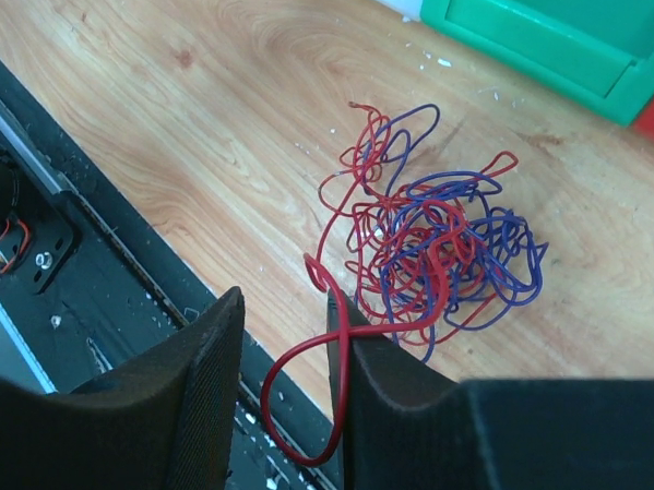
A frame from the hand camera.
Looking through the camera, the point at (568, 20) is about 259 mm away.
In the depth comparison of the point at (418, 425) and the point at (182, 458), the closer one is the point at (418, 425).
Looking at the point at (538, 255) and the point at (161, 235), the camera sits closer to the point at (538, 255).
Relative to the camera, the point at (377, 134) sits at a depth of 294 mm.
